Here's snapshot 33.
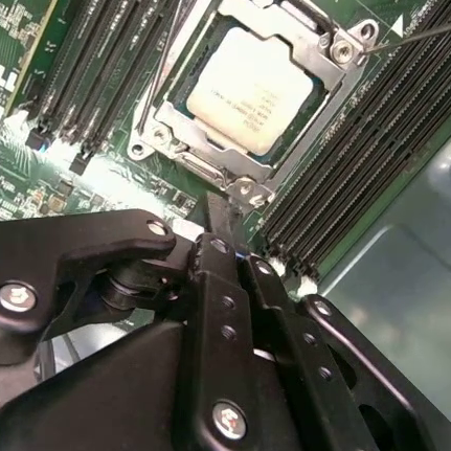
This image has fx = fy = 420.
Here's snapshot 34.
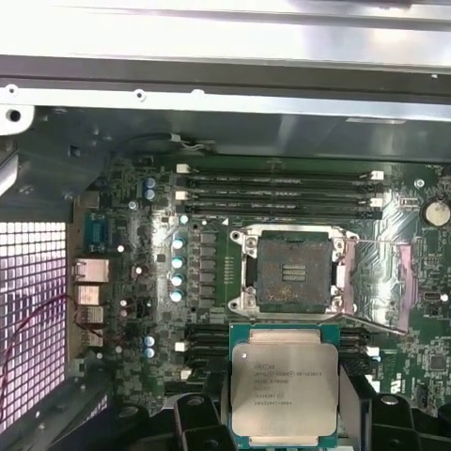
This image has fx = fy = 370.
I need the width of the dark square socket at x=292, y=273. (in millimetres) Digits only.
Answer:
59
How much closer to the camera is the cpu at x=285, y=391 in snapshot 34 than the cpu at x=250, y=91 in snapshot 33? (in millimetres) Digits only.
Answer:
31
